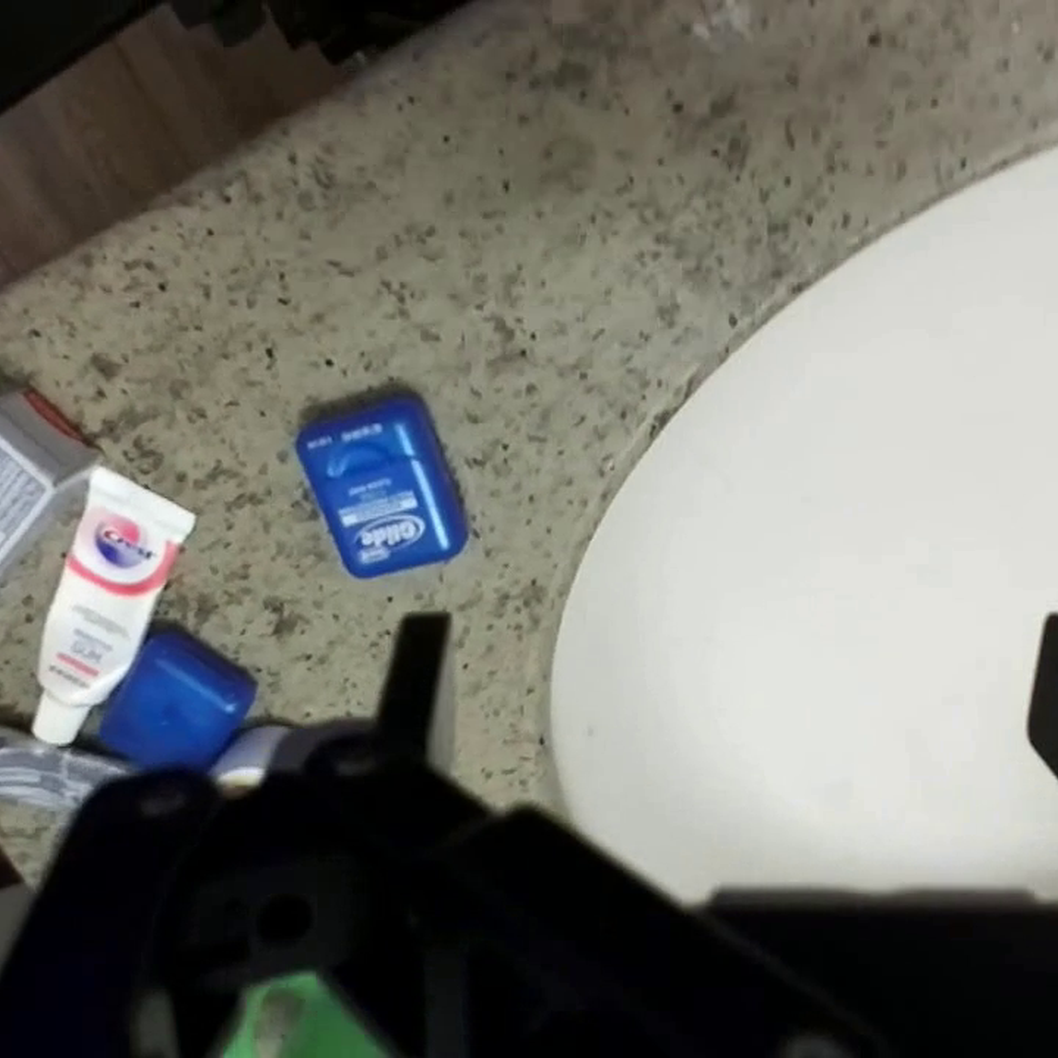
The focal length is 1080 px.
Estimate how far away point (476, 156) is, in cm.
30.3
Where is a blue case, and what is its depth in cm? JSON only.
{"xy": [369, 450], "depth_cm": 32.9}
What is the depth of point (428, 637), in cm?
14.6
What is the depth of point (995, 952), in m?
0.090
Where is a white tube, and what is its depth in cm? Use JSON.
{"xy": [134, 526], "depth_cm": 36.4}
